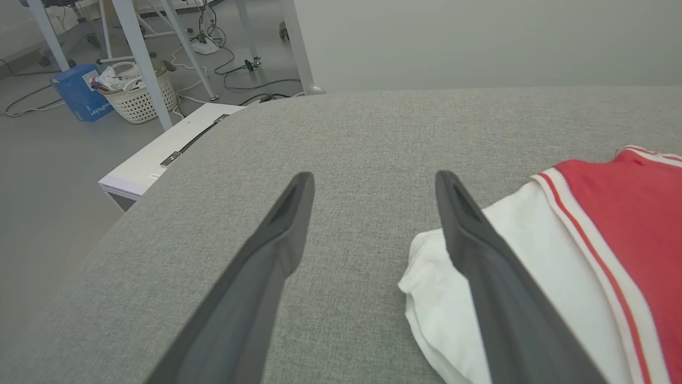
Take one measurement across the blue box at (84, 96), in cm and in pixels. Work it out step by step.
Real span ≈ 22.3 cm
Opposite edges: (70, 68), (96, 119)
Span in pixels = sqrt((96 - 70)^2 + (119 - 68)^2) = 57 px
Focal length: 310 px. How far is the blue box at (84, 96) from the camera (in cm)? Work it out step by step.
Depth = focal length * real span / span in pixels = 310 * 22.3 / 57 = 121.3 cm
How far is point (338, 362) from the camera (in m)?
0.15
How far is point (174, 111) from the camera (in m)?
1.21
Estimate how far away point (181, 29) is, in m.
1.10
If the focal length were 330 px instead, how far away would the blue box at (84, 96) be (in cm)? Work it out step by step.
Depth = focal length * real span / span in pixels = 330 * 22.3 / 57 = 129.1 cm
